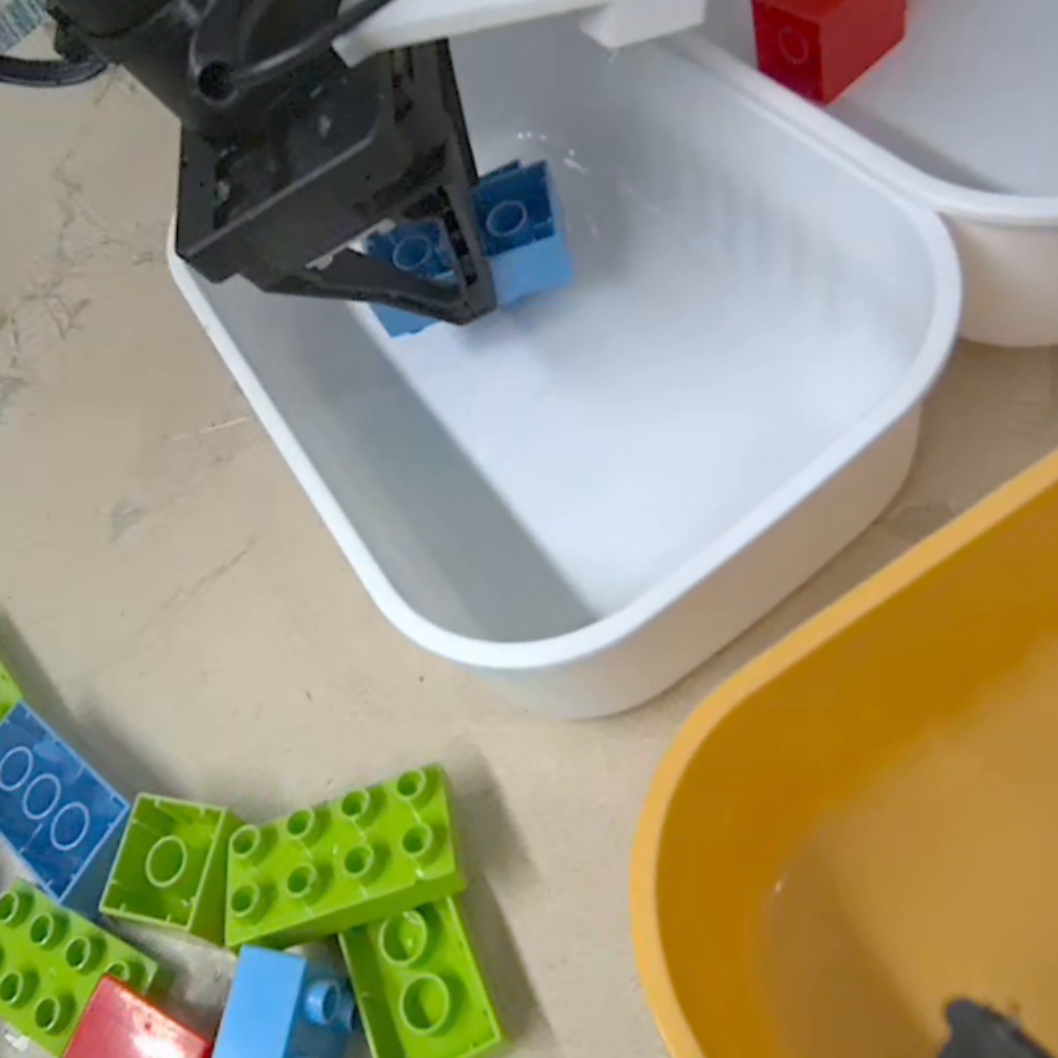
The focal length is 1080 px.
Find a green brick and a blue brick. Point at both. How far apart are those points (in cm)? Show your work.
Green brick: pixel (357, 859), depth ≈ 27.6 cm
Blue brick: pixel (283, 1044), depth ≈ 25.1 cm
Offset in the image plane ≈ 3.6 cm
Depth offset = 27.6 - 25.1 = 2.5 cm
Distance = √(offset in the image plane² + depth offset²) = √(3.6² + 2.5²) = 4.4 cm
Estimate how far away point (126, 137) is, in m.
0.55
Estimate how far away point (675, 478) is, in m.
0.32
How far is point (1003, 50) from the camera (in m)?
0.36
